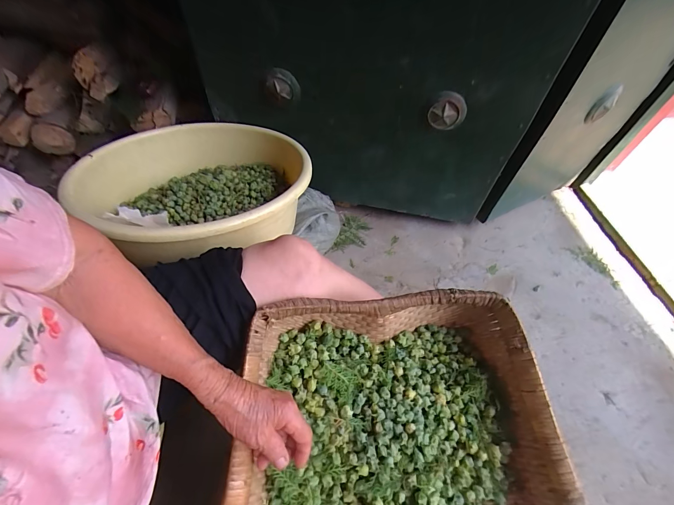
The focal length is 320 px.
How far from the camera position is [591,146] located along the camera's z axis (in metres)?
0.85

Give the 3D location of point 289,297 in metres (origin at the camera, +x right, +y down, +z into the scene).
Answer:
(-0.067, 0.064, 0.451)

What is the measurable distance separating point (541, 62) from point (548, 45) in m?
0.03

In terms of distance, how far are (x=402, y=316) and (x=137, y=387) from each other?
0.35 metres

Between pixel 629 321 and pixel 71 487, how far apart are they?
1.04 metres

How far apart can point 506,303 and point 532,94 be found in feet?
1.37

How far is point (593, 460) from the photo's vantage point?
61.1cm

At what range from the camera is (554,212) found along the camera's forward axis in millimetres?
975

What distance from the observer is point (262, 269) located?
1.455 feet

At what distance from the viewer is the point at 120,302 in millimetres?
288

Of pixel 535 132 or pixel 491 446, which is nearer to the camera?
pixel 491 446

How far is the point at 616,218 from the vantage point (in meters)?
0.94

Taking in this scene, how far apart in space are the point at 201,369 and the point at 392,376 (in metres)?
0.27

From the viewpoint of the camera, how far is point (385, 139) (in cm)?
77.8

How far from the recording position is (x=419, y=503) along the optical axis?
406 millimetres

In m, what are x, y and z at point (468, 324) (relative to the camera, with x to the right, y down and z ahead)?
(0.210, 0.115, 0.504)

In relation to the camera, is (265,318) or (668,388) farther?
(668,388)

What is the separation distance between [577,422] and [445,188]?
0.59 metres

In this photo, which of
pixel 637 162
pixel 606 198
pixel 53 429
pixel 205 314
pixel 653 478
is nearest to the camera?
pixel 53 429

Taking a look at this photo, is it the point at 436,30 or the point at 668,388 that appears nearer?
the point at 436,30

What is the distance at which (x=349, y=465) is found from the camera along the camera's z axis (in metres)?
0.41

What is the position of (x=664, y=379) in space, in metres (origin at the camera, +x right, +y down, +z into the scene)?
(0.711, 0.277, 0.687)

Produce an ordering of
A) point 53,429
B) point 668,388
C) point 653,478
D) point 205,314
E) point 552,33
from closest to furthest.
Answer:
point 53,429
point 205,314
point 552,33
point 653,478
point 668,388
